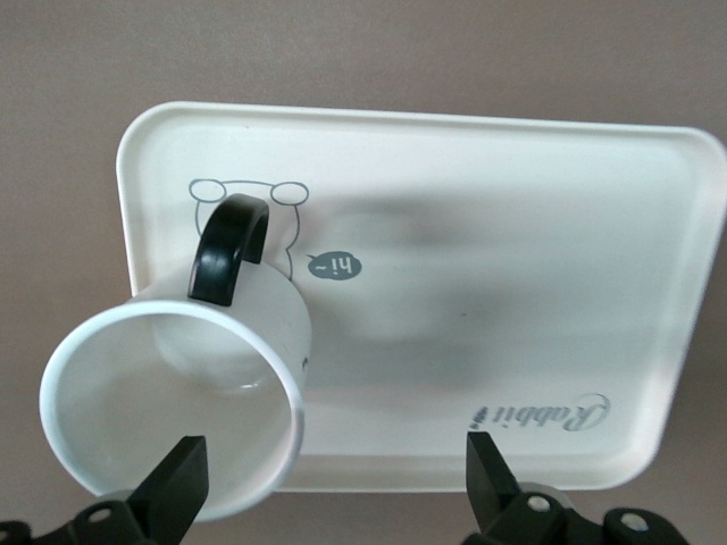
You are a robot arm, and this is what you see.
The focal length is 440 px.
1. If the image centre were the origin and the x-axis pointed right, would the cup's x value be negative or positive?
negative
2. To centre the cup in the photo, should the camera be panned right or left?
left
